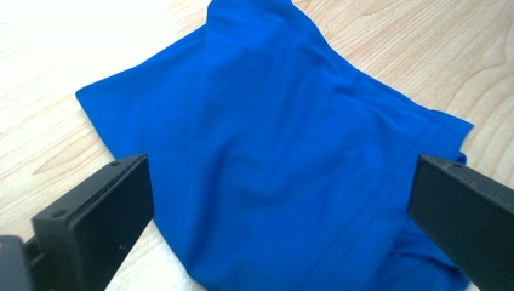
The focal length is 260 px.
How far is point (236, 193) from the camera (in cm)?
14.4
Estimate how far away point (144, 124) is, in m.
0.17
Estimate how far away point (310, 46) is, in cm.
18.5
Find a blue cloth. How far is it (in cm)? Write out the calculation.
Position in the image: (283, 141)
Endpoints: (107, 144), (460, 144)
Apparent span = 460 − 107 = 353 px
True span ≈ 22.0 cm
Distance = focal length × true span ÷ apparent span = 260 × 22.0 ÷ 353 = 16.2 cm
